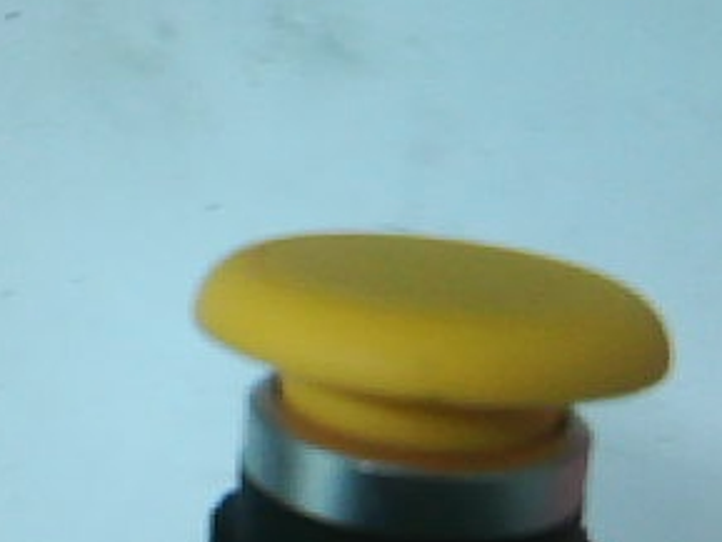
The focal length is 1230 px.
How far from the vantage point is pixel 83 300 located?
0.355 metres

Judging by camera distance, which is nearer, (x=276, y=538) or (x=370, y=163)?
(x=276, y=538)

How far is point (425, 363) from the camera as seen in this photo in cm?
8.6

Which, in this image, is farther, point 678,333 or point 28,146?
point 28,146

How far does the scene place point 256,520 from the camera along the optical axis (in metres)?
0.097

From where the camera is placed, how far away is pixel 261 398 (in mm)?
98

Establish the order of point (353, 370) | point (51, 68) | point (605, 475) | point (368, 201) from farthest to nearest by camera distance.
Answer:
point (51, 68), point (368, 201), point (605, 475), point (353, 370)

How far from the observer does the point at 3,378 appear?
1.159 feet

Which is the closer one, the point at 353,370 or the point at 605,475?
the point at 353,370

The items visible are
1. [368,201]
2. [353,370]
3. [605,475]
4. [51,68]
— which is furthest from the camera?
[51,68]

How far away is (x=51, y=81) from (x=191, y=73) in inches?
1.70

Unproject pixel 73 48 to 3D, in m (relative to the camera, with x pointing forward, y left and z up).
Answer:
(0.371, 0.086, 0.066)

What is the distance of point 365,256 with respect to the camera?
105mm

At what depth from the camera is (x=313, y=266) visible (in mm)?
99

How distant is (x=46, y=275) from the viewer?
358 mm

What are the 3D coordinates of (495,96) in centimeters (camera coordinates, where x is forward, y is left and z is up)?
(34.7, -3.8, 4.9)

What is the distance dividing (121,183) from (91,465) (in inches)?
3.24

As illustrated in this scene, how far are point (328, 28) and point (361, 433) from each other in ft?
0.917

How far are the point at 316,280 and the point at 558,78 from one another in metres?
0.263

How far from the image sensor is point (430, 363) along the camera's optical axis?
86 millimetres

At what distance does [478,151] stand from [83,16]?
0.126 metres

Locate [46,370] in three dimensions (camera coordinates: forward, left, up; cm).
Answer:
(35.2, 9.1, -2.9)

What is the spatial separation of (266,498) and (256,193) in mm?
262
